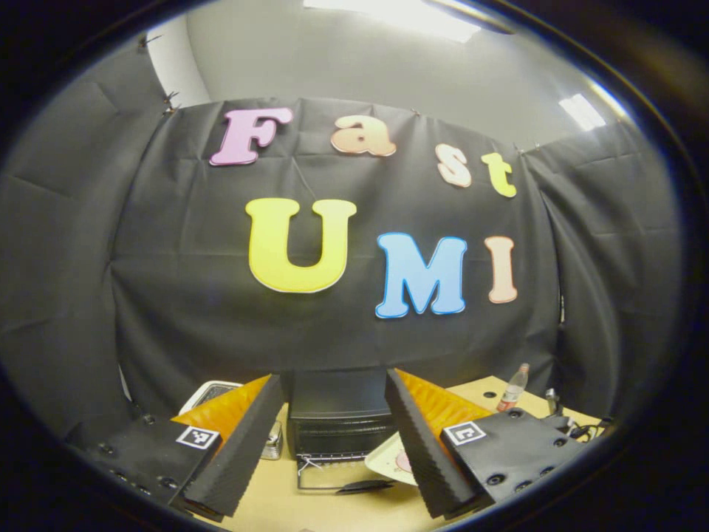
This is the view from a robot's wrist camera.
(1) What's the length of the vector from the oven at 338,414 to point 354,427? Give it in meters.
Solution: 0.164
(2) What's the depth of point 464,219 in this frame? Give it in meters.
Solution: 0.897
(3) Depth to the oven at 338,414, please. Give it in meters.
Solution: 0.385
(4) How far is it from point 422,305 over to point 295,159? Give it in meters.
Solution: 0.753
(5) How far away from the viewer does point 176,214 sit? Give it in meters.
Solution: 0.626
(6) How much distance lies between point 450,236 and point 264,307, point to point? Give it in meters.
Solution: 0.743
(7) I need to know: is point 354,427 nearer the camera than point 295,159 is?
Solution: Yes
